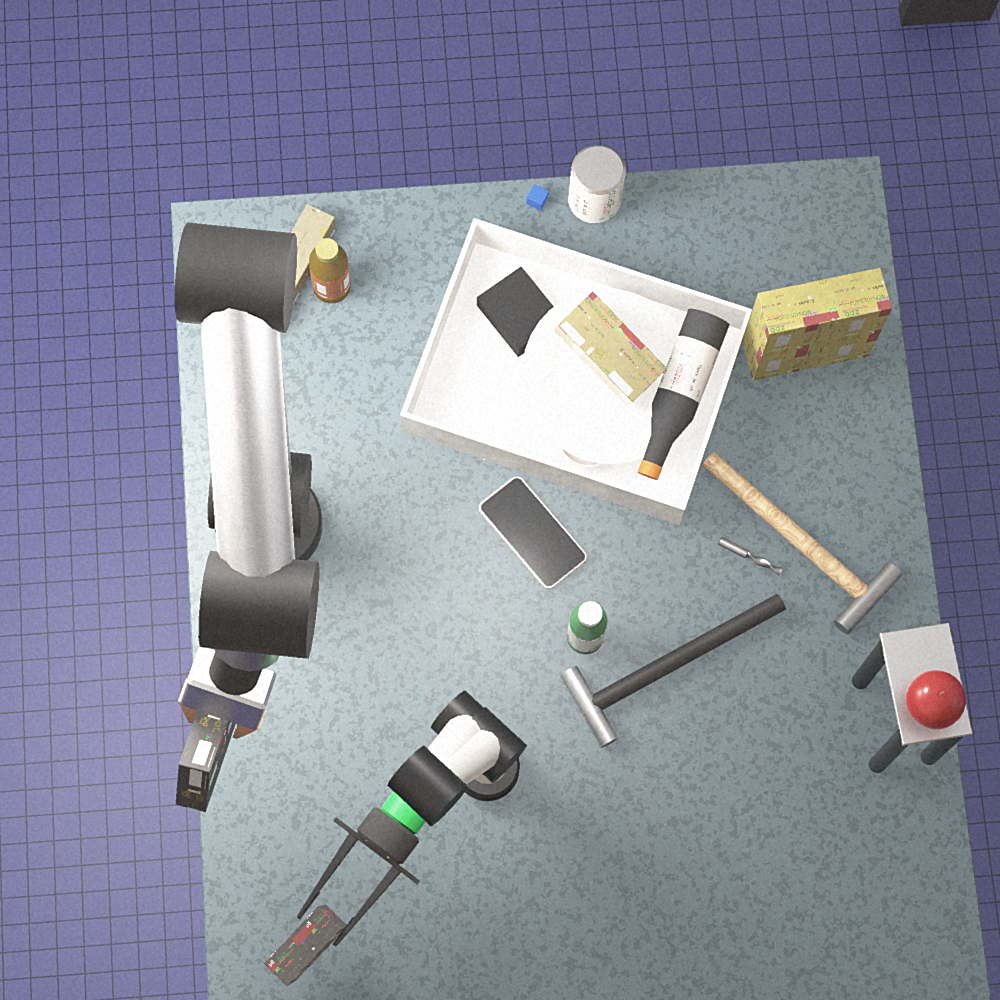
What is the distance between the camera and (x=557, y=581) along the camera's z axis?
10.899ft

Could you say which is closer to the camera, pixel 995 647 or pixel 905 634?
pixel 905 634

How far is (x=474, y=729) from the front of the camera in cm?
304.2

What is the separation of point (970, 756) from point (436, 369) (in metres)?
1.266

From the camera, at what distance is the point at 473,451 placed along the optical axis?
335.7 cm

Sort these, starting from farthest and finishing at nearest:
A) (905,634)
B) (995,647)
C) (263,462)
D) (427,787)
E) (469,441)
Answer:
(995,647) > (469,441) > (905,634) > (427,787) > (263,462)

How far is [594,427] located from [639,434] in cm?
6.2

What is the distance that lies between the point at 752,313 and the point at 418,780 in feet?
2.775

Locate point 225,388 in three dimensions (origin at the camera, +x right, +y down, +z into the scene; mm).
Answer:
(-299, -121, 2690)

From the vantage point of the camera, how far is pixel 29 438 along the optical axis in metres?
4.225

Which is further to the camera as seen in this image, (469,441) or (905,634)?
(469,441)

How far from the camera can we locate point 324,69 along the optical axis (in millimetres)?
4425

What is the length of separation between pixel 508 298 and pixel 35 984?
1419 millimetres

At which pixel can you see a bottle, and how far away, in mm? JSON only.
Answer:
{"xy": [682, 385], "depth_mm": 3296}

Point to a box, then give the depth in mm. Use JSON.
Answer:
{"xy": [816, 323], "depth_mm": 3236}

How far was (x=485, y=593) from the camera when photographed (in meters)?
3.324

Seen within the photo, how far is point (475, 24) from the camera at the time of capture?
4455mm

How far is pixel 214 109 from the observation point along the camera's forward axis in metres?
4.400

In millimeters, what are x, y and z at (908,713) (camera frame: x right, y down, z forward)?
(505, 264, 3056)
